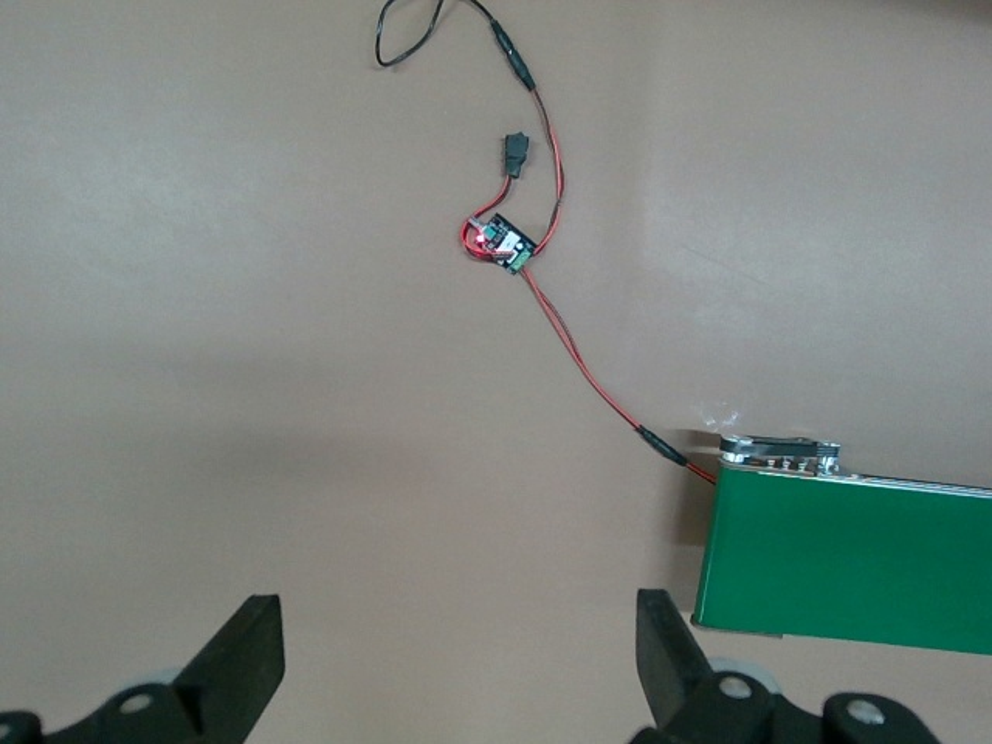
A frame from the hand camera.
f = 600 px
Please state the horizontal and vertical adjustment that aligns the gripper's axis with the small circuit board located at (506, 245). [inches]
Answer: right 0.6 in, up 5.9 in
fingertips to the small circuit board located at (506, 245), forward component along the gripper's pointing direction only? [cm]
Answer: 40.1 cm
